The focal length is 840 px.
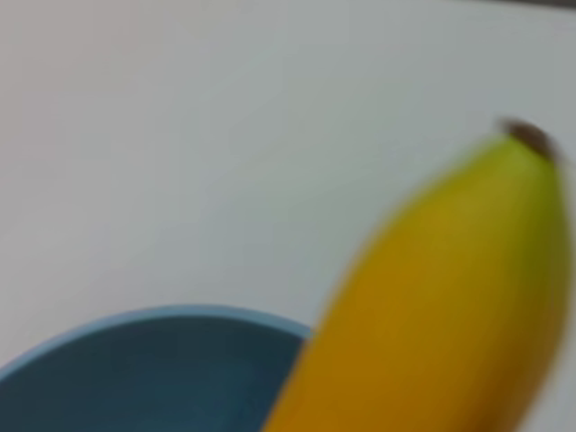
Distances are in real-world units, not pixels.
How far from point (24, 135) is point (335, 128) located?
17.6 cm

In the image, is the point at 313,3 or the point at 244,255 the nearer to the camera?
the point at 244,255

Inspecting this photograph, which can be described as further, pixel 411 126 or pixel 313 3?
pixel 313 3

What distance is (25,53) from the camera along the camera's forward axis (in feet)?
1.739

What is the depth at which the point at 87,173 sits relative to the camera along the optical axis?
0.439 meters

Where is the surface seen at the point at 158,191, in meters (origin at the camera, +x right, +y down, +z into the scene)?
(-0.065, -0.012, 0.420)

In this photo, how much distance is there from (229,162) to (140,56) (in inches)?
4.74

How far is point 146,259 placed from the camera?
1.278 feet

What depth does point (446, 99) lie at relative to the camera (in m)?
0.431

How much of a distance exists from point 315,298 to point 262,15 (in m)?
0.223

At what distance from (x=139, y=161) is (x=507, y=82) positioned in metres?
0.195

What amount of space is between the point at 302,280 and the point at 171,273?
61 mm

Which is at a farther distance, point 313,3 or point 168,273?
point 313,3

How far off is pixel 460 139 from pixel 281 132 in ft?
0.301

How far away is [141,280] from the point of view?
381 millimetres

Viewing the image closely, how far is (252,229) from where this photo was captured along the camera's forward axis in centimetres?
39.2

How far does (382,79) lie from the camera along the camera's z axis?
1.479ft

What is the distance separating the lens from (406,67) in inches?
17.90

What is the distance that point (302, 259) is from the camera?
14.71 inches

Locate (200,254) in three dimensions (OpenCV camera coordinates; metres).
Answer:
(-0.040, 0.018, 0.386)

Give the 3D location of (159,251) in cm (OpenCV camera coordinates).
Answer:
(-6.0, 1.6, 39.2)
